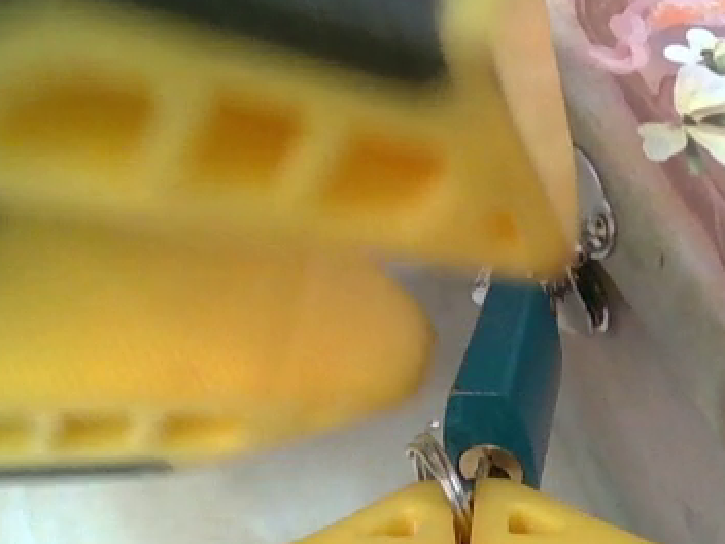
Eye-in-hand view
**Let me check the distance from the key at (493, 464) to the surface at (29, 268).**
5.6 cm

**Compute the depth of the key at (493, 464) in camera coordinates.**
9.3 cm

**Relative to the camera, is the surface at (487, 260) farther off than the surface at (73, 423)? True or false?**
False

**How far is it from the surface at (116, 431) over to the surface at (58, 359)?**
1.5 cm

